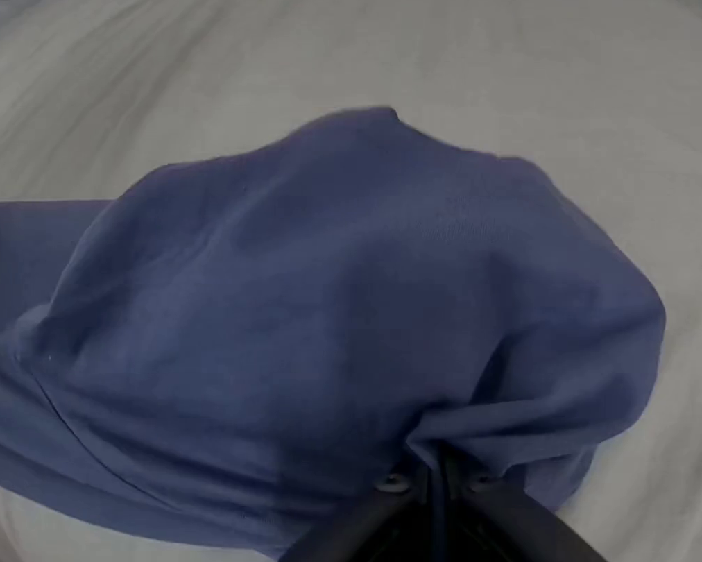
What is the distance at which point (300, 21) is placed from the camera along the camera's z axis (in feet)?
1.012

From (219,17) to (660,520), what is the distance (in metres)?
0.498

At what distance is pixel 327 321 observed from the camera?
0.129 meters

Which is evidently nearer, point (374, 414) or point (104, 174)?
point (374, 414)

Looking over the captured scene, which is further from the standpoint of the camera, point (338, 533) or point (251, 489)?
point (251, 489)

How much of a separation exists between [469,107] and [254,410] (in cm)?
20.6

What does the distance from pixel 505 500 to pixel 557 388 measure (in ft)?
0.170

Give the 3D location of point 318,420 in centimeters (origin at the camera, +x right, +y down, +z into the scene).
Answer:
(-1.2, 4.4, 12.3)

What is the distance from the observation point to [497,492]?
0.074 meters

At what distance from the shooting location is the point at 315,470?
0.393 ft

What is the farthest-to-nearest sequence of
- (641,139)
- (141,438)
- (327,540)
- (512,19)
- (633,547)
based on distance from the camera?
(512,19) → (641,139) → (141,438) → (633,547) → (327,540)

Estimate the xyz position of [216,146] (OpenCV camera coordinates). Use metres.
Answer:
(-0.081, -0.077, 0.217)

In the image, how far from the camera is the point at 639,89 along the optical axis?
0.238 metres

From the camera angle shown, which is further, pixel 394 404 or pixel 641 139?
pixel 641 139

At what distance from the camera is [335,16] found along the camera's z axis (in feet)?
1.017

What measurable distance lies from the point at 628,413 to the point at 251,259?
0.142 m

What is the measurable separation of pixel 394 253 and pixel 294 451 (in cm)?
7.3

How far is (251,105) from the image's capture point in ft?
0.773

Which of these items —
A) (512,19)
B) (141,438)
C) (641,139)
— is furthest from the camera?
(512,19)

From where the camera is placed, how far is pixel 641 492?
0.341 feet

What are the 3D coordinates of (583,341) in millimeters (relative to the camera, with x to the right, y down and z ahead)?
(76, 21, 114)

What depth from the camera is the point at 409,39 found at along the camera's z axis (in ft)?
0.907

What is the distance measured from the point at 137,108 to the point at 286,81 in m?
0.115
